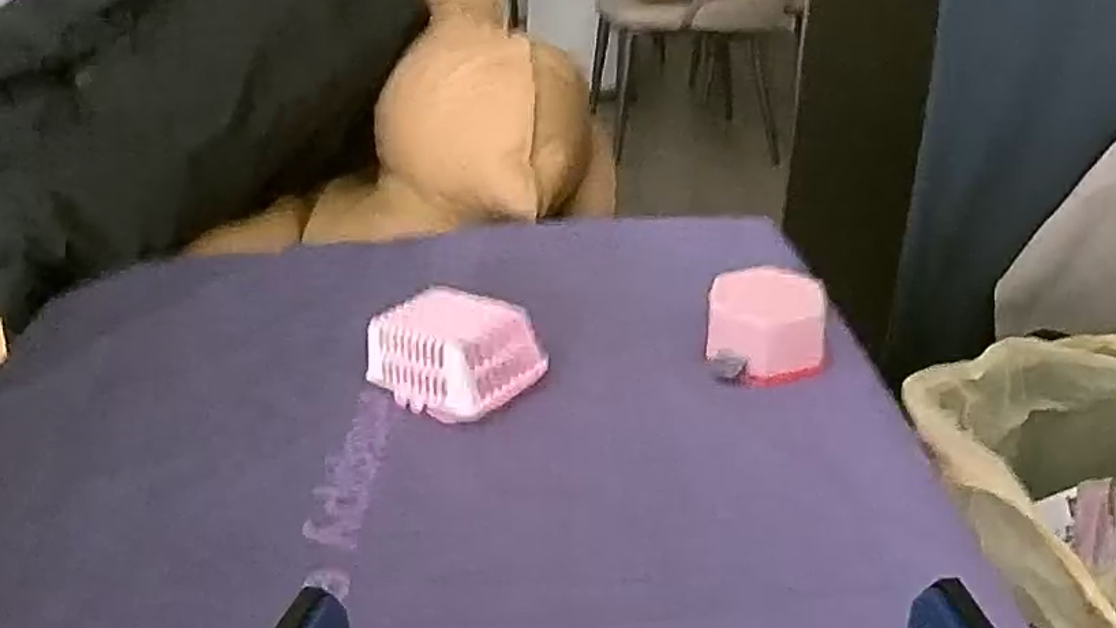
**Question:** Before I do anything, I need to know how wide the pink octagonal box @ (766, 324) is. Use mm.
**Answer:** about 59 mm

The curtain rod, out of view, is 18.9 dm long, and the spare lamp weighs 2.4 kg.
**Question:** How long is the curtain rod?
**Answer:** The curtain rod is 18.9 dm long.

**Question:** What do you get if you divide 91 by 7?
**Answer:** Dividing 91 by 7 gives 13.

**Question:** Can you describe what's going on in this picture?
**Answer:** Two pink objects, one with slotted sides and one shaped like a faceted box, sit apart on a purple surface. Behind it are a tan, rounded stuffed-looking object and some dark fabric, with chairs further back. A lined bin stands to the right, and the dark tips of a gripper show at the bottom edge.

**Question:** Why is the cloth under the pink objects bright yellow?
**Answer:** It's purple, not yellow.

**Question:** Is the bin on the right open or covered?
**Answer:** Open

